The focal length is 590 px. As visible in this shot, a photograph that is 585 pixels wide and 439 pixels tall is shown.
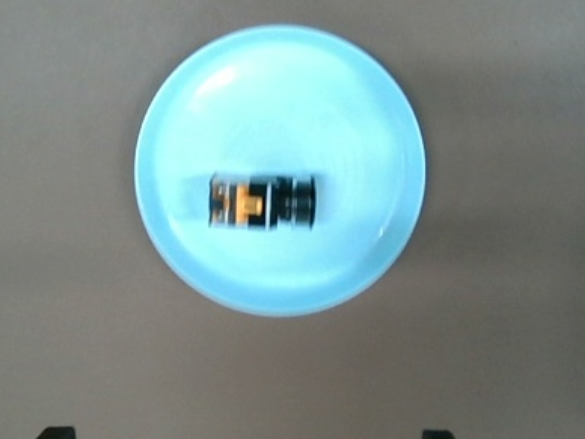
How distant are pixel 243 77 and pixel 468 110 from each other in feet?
0.484

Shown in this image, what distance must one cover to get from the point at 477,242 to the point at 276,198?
14.9cm

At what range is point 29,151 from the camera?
387mm

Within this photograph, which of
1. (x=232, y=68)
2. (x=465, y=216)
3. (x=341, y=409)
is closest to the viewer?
(x=232, y=68)

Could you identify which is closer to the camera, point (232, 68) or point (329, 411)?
point (232, 68)

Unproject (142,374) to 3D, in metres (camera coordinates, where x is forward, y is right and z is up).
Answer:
(0.429, -0.112, -0.115)

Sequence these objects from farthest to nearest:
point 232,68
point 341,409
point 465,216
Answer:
point 341,409 → point 465,216 → point 232,68

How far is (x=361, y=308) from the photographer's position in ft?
1.372

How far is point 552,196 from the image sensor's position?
0.400 m

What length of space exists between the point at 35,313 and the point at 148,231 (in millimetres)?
114

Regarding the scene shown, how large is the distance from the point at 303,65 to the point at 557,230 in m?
0.207

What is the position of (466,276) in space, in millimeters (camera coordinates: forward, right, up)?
(413, 123, -41)

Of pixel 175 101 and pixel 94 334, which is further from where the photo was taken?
pixel 94 334

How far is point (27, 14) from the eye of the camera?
36.7 centimetres

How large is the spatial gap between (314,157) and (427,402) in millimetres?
205

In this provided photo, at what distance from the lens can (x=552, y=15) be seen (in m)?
0.371

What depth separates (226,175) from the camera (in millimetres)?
389

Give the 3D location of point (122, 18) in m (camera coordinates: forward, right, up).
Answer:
(0.368, -0.106, 0.126)

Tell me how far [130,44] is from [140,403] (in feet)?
0.845

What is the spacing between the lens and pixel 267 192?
0.356 metres

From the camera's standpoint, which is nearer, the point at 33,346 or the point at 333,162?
the point at 333,162

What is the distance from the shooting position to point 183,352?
1.393 ft

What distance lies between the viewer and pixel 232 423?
0.440 m
